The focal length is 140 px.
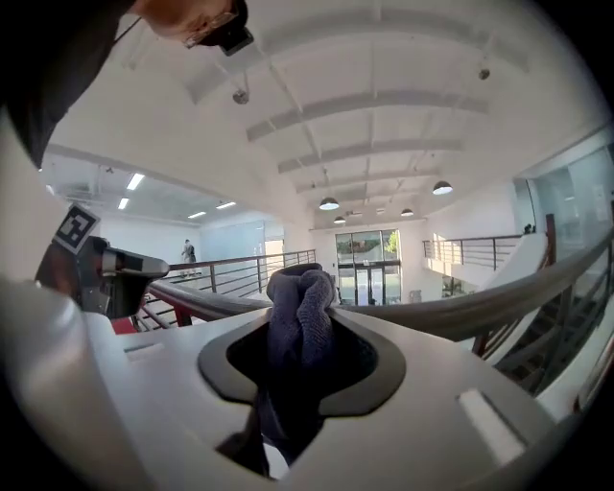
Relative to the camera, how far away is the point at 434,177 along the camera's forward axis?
388.7 cm

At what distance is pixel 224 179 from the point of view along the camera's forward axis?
7.440ft

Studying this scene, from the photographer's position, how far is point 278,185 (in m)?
4.190

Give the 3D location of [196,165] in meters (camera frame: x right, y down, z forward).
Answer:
(-1.621, -1.126, 1.716)

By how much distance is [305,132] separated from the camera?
2832 millimetres

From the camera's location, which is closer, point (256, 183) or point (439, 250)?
point (256, 183)

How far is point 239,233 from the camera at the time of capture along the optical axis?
5.611m

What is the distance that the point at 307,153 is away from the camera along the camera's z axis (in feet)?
11.765

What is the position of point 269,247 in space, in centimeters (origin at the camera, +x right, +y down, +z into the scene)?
(-135.5, 26.8, 538.4)

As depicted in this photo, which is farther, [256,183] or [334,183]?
[334,183]

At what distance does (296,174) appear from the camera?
14.715ft

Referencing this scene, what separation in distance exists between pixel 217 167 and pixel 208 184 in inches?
15.38

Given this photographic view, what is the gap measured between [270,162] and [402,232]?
6190 millimetres

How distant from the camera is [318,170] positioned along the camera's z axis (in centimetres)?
429.3

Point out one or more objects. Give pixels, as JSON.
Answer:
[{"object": "cloth", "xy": [299, 321]}]

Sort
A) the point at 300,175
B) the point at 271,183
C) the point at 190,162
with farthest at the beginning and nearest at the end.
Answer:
1. the point at 300,175
2. the point at 271,183
3. the point at 190,162

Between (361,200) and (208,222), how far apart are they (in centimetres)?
710.2

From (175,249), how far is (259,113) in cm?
631.3
